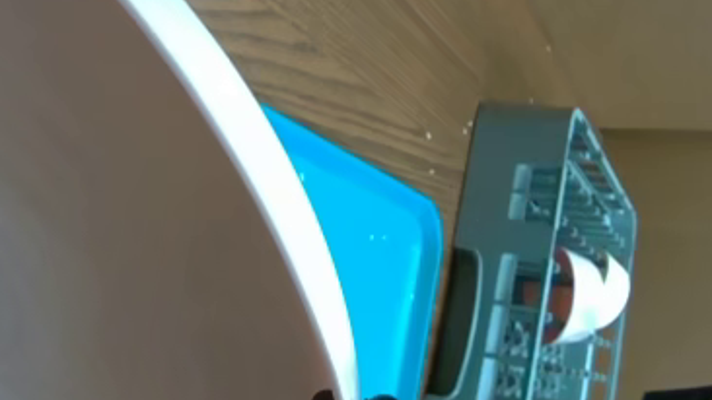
[request] Could you estimate how far pixel (372, 367) is from the camera, in mm?
[reply] 537
[request] Could you estimate how far pixel (555, 117) is from the camera, in mm?
[reply] 653
[request] Could you estimate how far pixel (537, 74) is from the camera, in mm?
[reply] 862
[request] Could you estimate how far pixel (681, 30) is from the camera, in mm?
[reply] 793
